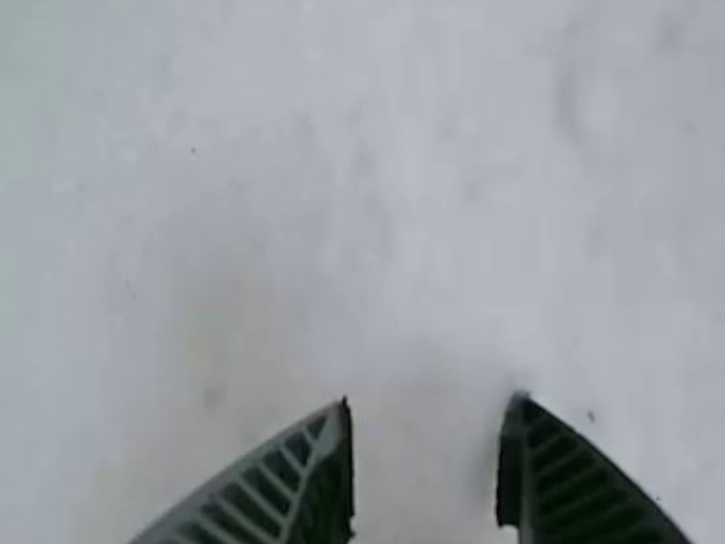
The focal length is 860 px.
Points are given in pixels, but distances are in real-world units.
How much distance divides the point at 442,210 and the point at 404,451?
0.148ft

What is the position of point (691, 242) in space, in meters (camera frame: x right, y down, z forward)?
(0.056, -0.005, 0.147)

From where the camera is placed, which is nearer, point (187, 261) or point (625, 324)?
point (625, 324)

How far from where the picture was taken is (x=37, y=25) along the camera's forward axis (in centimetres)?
21.0

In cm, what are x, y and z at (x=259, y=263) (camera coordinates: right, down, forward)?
(-2.1, -0.2, 17.5)

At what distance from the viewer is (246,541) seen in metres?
0.102

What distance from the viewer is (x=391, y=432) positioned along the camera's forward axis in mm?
157

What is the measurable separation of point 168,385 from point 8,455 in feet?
0.134

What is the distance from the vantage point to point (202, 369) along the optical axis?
17.4 centimetres

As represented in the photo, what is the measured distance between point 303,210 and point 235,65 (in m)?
0.039

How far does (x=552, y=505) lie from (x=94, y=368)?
0.111m

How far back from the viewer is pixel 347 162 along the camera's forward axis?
173 millimetres

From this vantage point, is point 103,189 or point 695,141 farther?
point 103,189

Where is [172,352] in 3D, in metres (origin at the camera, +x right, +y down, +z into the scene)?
(-0.039, 0.016, 0.177)

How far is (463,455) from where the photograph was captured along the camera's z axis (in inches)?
5.98

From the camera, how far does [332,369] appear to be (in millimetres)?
164

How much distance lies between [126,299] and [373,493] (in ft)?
0.224

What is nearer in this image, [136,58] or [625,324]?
[625,324]

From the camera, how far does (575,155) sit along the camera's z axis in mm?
157

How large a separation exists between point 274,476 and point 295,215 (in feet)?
0.233

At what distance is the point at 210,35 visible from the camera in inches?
7.54
